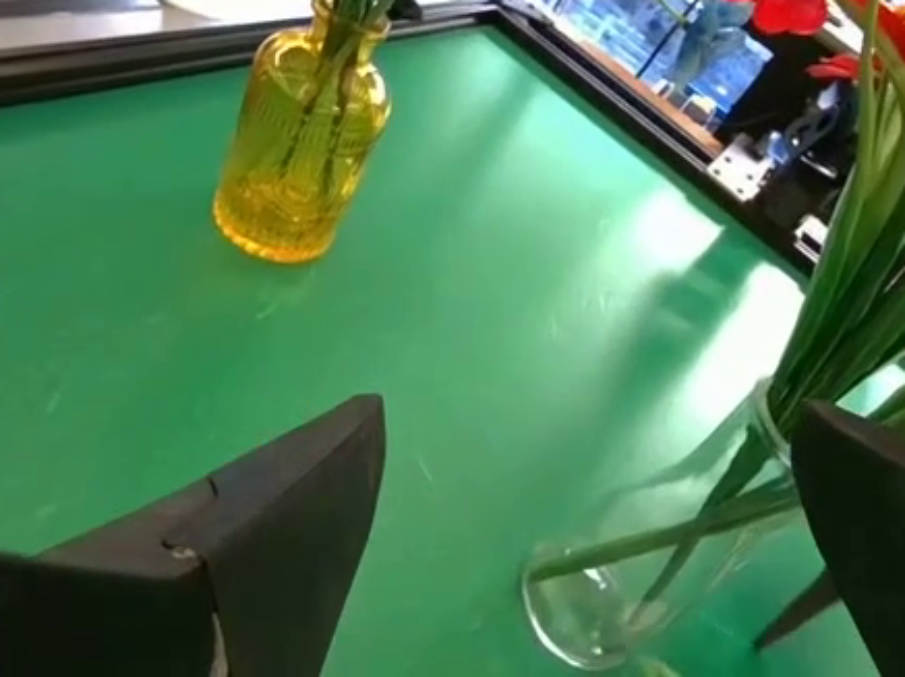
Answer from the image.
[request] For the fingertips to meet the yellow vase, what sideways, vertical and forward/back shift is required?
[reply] It needs 9.5 centimetres left, 3.9 centimetres up and 20.9 centimetres forward.
